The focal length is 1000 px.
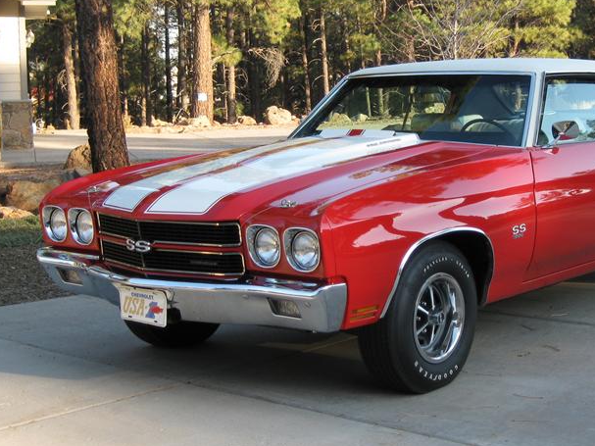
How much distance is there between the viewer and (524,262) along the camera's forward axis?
516cm

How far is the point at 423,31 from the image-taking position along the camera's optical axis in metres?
31.0

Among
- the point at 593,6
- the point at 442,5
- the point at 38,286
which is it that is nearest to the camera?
the point at 38,286

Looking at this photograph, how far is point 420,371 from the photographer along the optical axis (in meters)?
4.60

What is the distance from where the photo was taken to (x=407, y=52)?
36202 millimetres

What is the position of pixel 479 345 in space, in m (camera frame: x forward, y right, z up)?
(5.53, 1.00, -0.67)

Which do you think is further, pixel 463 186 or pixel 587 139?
pixel 587 139

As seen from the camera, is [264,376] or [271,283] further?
[264,376]

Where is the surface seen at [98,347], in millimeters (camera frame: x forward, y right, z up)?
(5863, -1133, -708)

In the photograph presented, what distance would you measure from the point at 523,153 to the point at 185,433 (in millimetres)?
2266

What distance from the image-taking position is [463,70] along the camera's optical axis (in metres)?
5.83

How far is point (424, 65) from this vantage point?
6.06 m

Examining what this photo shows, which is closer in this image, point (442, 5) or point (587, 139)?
point (587, 139)

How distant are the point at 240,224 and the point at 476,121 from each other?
1.79 meters

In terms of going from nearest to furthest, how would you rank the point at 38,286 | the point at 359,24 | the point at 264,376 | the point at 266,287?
the point at 266,287 < the point at 264,376 < the point at 38,286 < the point at 359,24

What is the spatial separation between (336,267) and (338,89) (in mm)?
2355

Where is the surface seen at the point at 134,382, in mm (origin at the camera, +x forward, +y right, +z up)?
(5125, -810, -795)

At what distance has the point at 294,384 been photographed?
497cm

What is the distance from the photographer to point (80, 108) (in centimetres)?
5795

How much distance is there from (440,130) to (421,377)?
1.59 m

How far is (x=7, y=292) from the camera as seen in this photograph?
7441 millimetres

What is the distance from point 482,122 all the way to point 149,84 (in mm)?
52059

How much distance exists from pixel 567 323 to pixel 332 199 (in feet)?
7.43
